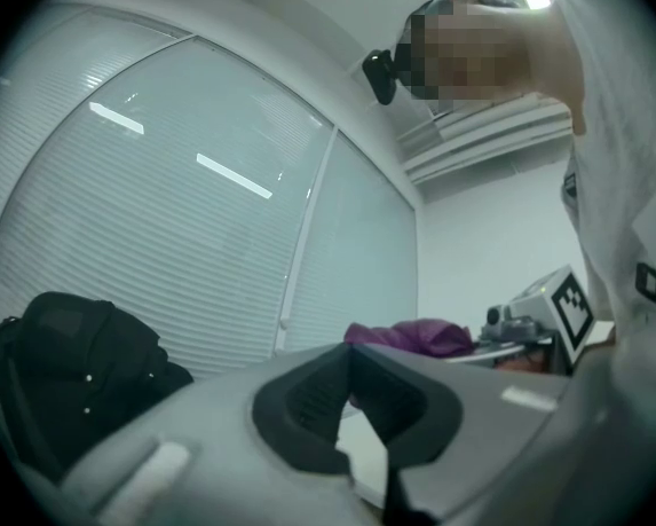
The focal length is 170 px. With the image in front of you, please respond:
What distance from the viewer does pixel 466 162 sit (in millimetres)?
1219

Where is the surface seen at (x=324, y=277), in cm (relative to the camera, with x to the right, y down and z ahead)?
(-1.5, 6.6, 76.4)

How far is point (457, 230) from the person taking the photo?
139.5 cm

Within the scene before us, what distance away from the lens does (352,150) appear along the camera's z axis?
1.06 m

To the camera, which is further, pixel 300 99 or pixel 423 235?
pixel 423 235

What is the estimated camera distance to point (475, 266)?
3.835 feet

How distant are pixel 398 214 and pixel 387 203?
165 mm

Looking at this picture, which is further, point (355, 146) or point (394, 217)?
point (394, 217)

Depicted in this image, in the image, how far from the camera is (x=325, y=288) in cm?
76.0

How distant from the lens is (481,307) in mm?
1029

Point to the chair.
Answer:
[62,369]

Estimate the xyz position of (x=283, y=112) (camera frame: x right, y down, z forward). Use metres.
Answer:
(-0.253, -0.796, 0.736)

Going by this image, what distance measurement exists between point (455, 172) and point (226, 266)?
2.41m

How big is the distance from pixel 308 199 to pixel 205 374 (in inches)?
30.44

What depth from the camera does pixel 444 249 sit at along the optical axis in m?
1.43

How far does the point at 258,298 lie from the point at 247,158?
54.6 cm

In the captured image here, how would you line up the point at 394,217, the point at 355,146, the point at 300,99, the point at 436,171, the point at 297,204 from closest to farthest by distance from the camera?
the point at 297,204 < the point at 300,99 < the point at 355,146 < the point at 394,217 < the point at 436,171

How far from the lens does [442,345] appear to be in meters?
0.11
